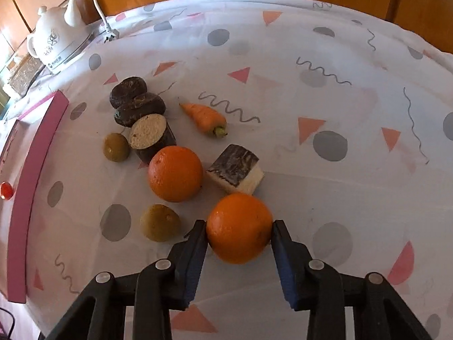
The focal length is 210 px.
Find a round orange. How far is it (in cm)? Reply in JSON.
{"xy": [239, 227], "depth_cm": 10.0}
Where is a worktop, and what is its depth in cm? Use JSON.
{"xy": [360, 98], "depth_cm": 17.2}
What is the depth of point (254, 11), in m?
0.203
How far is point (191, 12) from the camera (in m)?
0.267
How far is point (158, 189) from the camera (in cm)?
12.4
